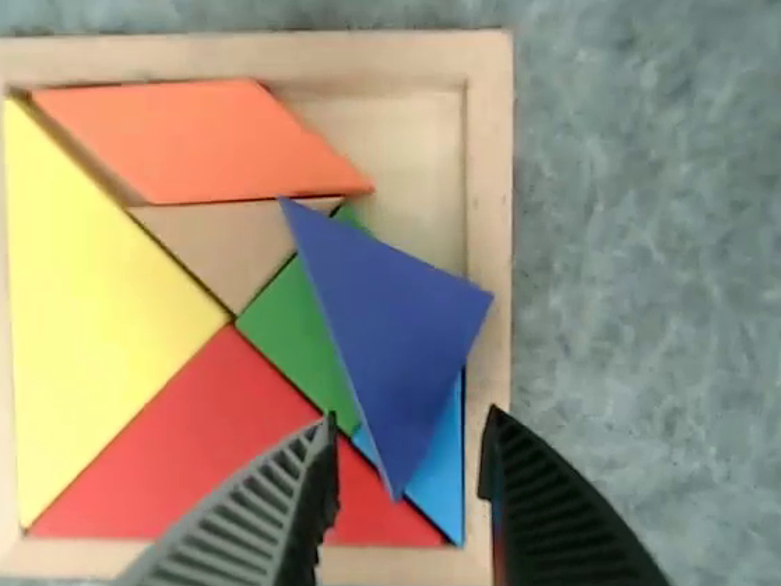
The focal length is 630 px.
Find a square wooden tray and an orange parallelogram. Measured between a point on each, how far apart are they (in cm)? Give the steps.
Square wooden tray: at (491, 167), depth: about 13.6 cm
Orange parallelogram: at (196, 141), depth: about 13.7 cm
Offset in the image plane: about 6.3 cm
Depth offset = 13.7 - 13.6 = 0.1 cm
Total distance = sqrt(offset in the image plane^2 + depth offset^2) = sqrt(6.3^2 + 0.1^2) = 6.3 cm
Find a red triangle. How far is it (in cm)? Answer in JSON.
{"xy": [201, 448], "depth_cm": 14.0}
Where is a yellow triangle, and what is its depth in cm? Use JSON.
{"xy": [92, 306], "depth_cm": 13.9}
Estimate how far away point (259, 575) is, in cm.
8.4
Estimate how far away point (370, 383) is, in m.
0.13
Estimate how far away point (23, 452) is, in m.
0.14
